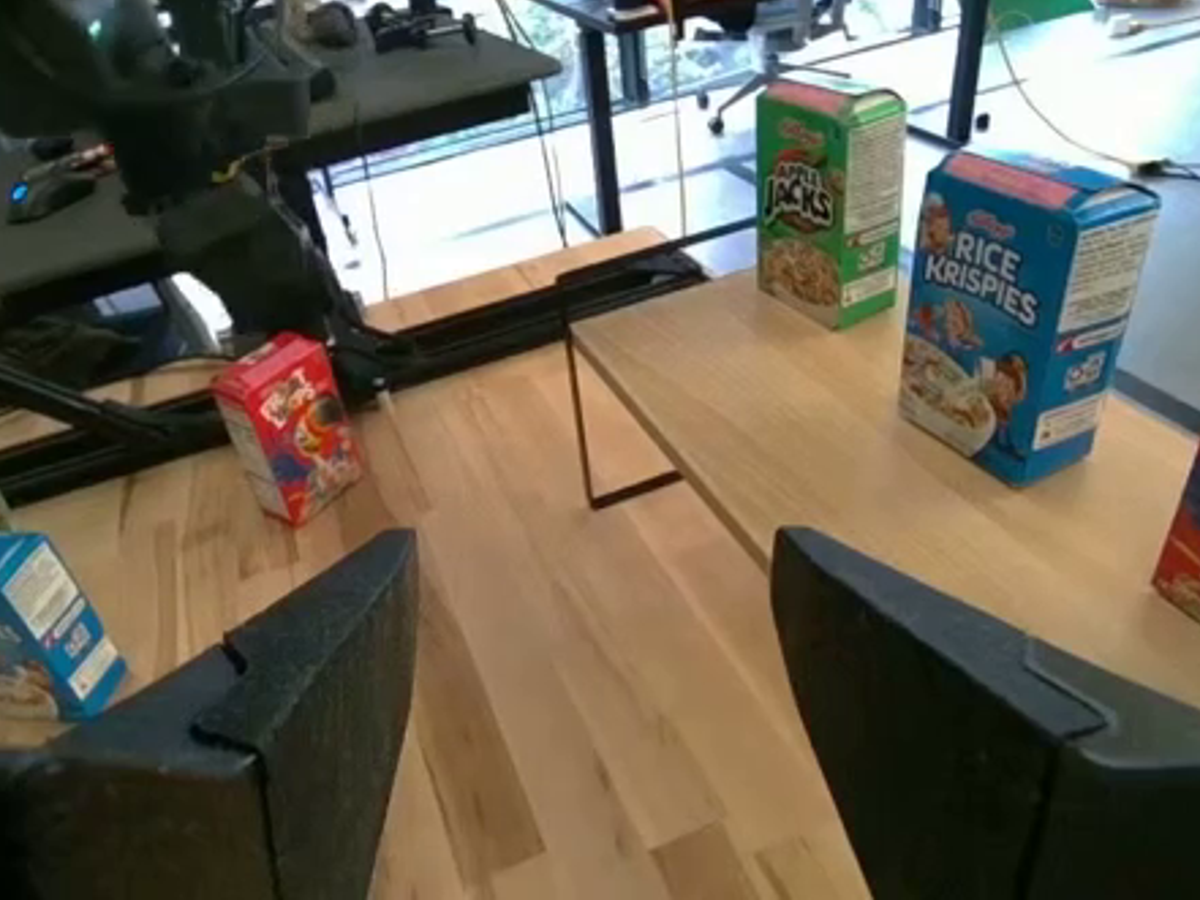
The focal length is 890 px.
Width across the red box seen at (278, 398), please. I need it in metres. 0.080 m.
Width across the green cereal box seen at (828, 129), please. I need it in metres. 0.076 m.
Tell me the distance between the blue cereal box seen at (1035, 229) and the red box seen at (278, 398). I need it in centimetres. 46.6 cm.
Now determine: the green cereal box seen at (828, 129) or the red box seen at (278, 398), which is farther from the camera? The red box.
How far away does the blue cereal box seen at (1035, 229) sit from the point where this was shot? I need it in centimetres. 32.2 cm.
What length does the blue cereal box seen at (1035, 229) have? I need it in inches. 5.0 in.
